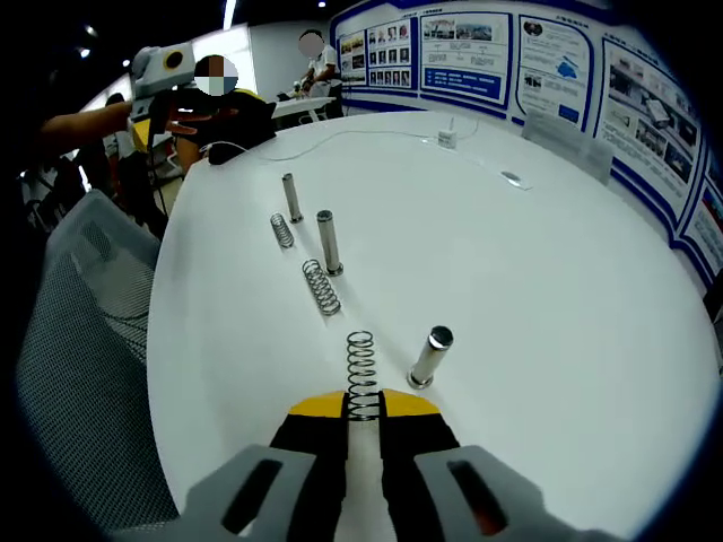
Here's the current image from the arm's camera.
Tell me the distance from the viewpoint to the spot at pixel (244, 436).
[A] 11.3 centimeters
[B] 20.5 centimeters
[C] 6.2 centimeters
[A] 11.3 centimeters
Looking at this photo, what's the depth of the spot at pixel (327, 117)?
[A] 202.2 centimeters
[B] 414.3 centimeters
[A] 202.2 centimeters
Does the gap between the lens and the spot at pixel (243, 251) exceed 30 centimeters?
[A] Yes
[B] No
[B] No
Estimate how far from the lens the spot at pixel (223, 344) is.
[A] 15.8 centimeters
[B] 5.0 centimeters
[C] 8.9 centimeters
[A] 15.8 centimeters
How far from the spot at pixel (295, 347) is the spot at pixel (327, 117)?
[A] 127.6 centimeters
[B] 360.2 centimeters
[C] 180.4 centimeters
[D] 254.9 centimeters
[D] 254.9 centimeters
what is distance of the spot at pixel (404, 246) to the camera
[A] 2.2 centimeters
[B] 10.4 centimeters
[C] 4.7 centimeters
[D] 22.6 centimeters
[D] 22.6 centimeters
